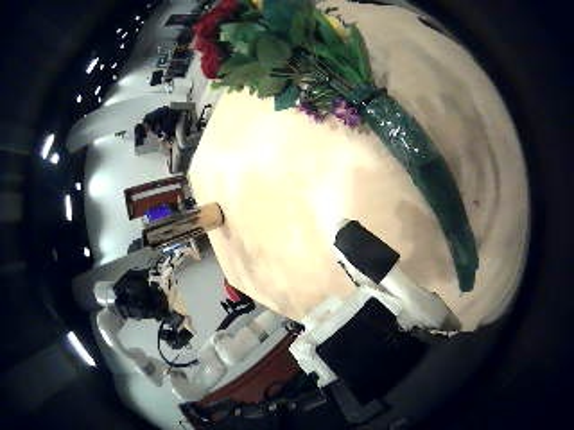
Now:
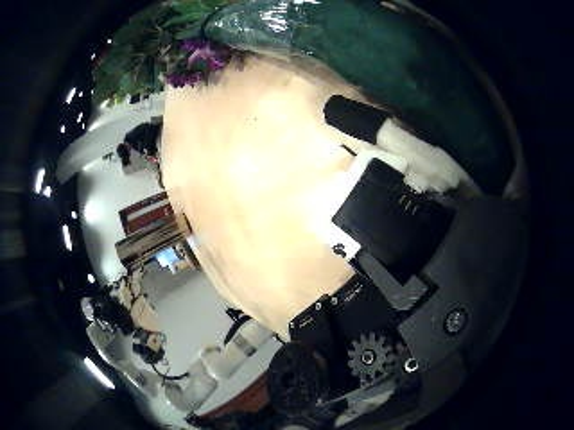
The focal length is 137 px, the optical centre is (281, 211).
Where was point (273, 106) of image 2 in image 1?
[363, 162]
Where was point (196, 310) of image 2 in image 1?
[190, 298]
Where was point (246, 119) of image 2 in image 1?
[340, 160]
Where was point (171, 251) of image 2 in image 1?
hidden
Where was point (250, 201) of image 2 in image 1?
[325, 212]
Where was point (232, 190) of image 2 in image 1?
[308, 201]
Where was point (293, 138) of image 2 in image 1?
[371, 186]
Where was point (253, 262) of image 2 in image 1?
[306, 254]
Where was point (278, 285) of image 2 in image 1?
[324, 273]
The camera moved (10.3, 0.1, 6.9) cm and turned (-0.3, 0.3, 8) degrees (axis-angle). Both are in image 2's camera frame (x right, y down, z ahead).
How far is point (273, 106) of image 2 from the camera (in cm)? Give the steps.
Match in image 1: (363, 162)
Lens distortion: too large to triangulate
Depth by eye ≈ 8.8 cm
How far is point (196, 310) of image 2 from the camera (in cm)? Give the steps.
Match in image 1: (190, 298)
Lens distortion: too large to triangulate
Depth by eye ≈ 187.8 cm
